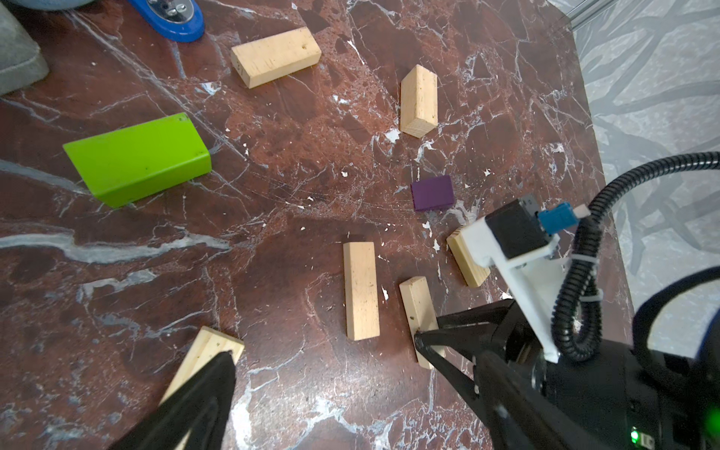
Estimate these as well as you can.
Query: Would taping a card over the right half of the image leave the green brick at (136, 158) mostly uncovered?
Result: yes
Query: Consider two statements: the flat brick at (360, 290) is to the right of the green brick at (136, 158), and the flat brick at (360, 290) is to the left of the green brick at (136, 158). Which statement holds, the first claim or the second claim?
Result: the first claim
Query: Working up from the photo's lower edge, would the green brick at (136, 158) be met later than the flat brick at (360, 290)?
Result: yes
